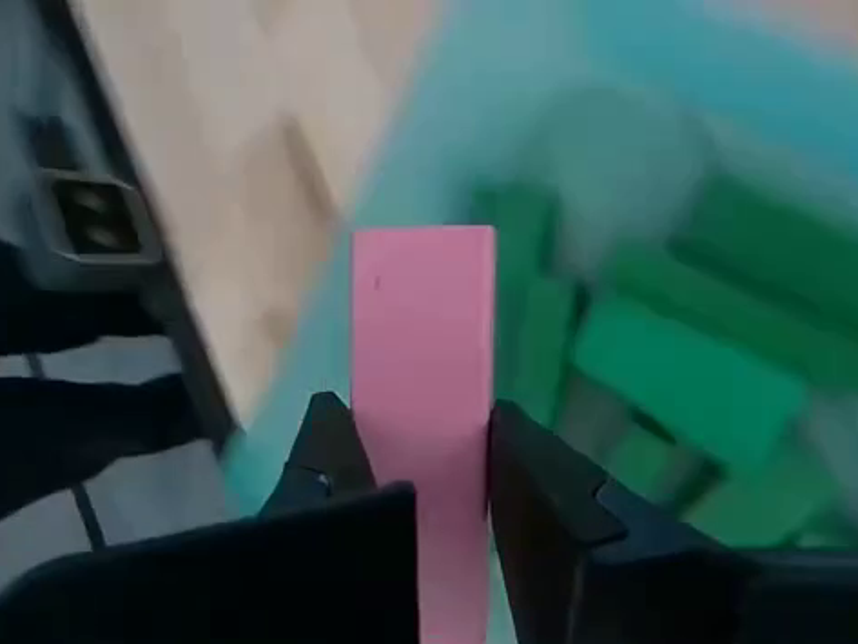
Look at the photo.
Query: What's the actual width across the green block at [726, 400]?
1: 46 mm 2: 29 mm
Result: 2
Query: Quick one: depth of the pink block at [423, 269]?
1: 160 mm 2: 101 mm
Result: 2
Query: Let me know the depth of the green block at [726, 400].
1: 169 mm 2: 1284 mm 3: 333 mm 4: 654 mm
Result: 1
